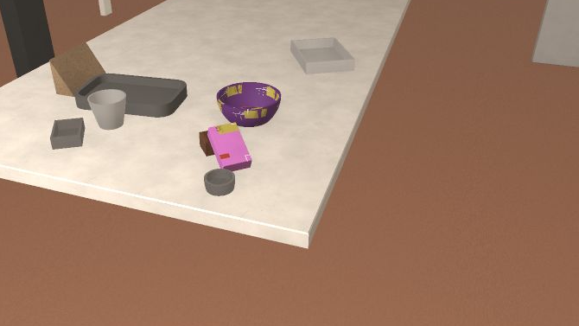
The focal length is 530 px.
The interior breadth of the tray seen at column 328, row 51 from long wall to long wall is 113 mm.
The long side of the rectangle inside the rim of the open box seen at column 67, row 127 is 65 mm.
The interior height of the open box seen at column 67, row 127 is 19 mm.
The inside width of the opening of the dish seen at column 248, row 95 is 121 mm.
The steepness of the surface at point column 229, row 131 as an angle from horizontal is 24 degrees.
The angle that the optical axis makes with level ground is 32 degrees.
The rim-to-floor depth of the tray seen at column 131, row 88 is 18 mm.
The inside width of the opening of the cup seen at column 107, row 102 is 67 mm.
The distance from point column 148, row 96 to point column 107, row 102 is 108 mm.
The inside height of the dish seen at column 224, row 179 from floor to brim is 16 mm.
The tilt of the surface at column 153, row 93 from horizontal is 0 degrees.
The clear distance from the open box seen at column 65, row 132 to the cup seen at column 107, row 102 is 21 mm.
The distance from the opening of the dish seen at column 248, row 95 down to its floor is 47 mm.
